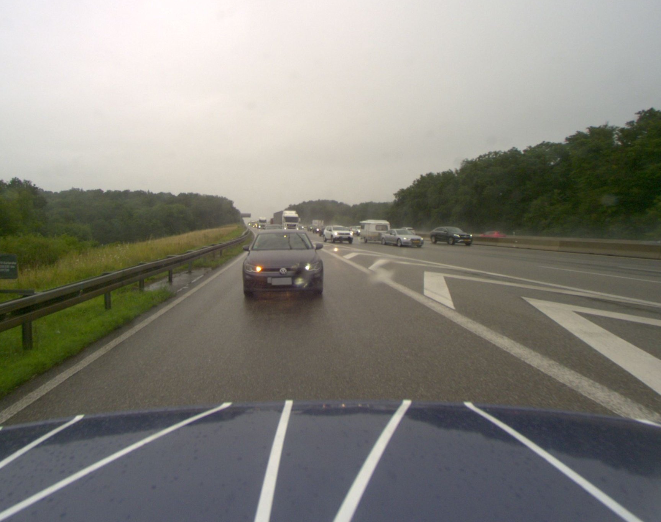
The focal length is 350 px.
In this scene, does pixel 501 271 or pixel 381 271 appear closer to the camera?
pixel 381 271

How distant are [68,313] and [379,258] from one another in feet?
46.1

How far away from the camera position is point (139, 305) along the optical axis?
713cm

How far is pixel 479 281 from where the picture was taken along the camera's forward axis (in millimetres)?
10549

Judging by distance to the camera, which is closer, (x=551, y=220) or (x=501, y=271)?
(x=501, y=271)

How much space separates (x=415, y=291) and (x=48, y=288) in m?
9.78

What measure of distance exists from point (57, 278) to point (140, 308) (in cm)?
570

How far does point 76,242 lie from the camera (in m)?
22.5

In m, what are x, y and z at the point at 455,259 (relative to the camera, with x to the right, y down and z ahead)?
(5.85, -0.15, 17.78)

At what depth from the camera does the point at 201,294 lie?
333 inches

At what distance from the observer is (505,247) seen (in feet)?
105

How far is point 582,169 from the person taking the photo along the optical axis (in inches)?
2930

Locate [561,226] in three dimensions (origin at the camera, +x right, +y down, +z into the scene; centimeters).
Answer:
(4365, -700, 7271)

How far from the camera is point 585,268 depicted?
15681mm

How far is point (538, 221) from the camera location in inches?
3037

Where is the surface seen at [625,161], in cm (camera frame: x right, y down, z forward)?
(4937, -1734, 6443)

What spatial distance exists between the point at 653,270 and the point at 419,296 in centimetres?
1339

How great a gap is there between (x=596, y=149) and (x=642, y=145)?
15.2m

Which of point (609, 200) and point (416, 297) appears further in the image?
point (609, 200)

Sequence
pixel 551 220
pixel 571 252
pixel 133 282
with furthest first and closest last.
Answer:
pixel 551 220
pixel 571 252
pixel 133 282

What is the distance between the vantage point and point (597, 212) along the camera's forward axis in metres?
65.0

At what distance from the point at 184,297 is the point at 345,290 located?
3.95m

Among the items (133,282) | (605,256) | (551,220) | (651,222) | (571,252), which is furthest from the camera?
(551,220)
